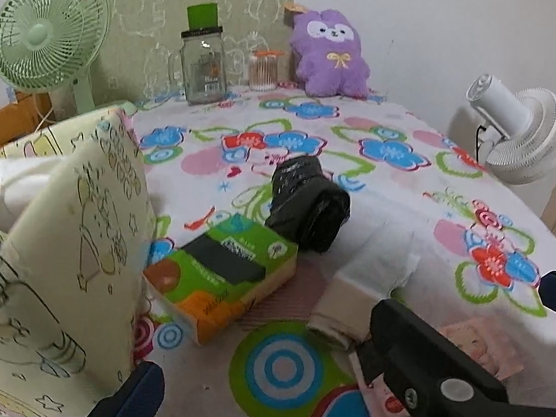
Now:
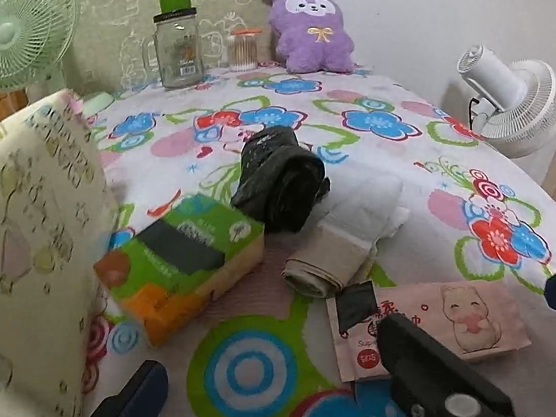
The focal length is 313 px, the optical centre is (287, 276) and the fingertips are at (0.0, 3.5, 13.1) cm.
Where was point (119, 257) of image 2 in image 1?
[169, 265]
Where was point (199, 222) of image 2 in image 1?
[240, 240]
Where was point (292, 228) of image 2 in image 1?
[318, 249]
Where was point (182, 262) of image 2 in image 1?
[227, 274]
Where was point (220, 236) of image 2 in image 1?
[260, 253]
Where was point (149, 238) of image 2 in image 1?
[194, 251]
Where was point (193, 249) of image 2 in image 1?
[237, 263]
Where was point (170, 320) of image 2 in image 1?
[219, 322]
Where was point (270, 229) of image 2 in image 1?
[300, 249]
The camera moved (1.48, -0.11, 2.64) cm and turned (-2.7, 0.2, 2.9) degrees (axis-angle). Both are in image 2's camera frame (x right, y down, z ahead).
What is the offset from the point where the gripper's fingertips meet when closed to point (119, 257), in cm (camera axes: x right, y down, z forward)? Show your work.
Match in image 1: (169, 265)
Lens distortion: too large to triangulate
Depth by eye ~ 13.4 cm
Right of the camera ~ -8.0 cm
Down from the camera ~ -0.9 cm
From the fingertips = (right, down, depth) - fingertips = (-8.0, -0.9, 13.4) - (0.0, 3.5, 13.1) = (-8.0, -4.4, 0.3) cm
Between the fingers? no
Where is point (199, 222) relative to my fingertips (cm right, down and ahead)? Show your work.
Match in image 1: (240, 240)
Lens distortion: too large to triangulate
Depth by eye ~ 14.7 cm
Right of the camera ~ -4.3 cm
Down from the camera ~ -2.6 cm
From the fingertips = (right, down, depth) - fingertips = (-4.3, -2.6, 14.7) - (0.0, 3.5, 13.1) = (-4.3, -6.1, 1.6) cm
Between the fingers? no
